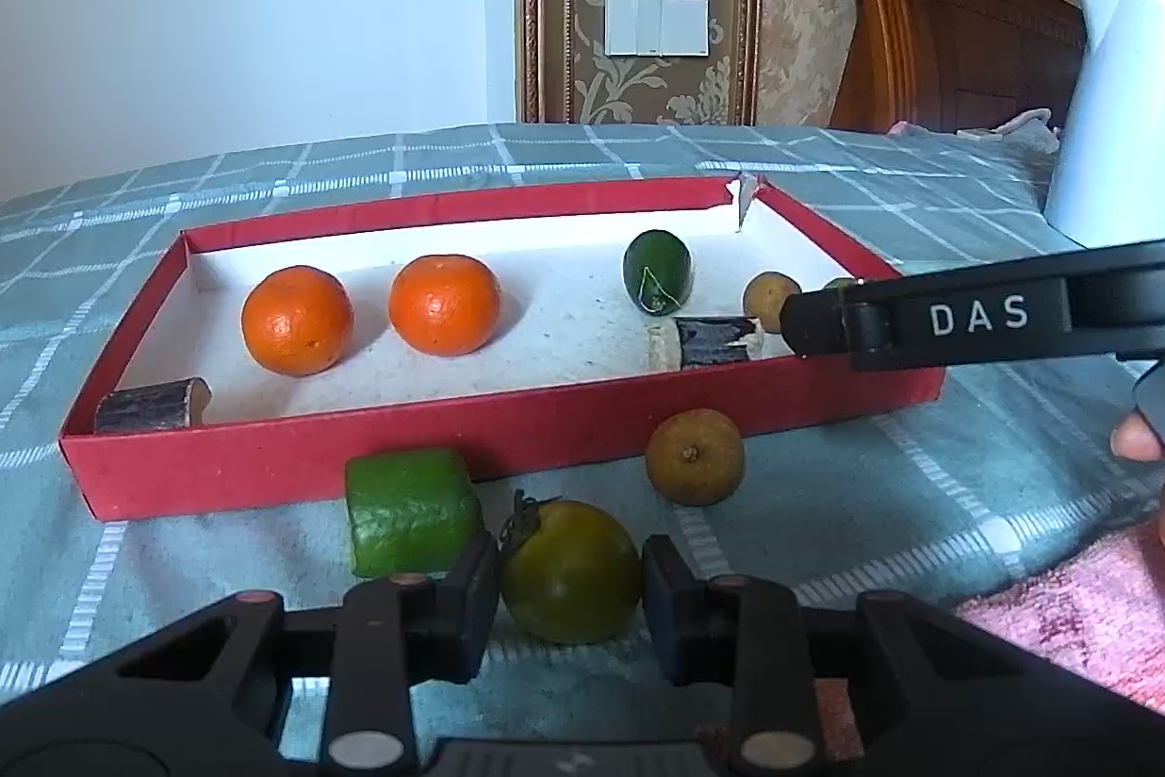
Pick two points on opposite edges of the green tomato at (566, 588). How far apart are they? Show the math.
Physical span ≈ 3.3 cm
Endpoints: (557, 645), (580, 501)
Span in the image = √((580 - 557)² + (645 - 501)²) = 146 px
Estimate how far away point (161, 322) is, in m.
0.267
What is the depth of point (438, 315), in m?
0.255
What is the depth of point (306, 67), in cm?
77.7
